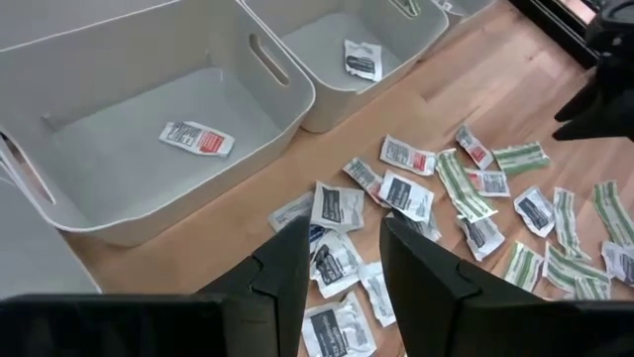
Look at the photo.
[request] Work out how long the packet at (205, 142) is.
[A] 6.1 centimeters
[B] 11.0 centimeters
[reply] A
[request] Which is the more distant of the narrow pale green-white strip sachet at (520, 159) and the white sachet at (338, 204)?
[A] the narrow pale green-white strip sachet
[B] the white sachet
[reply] A
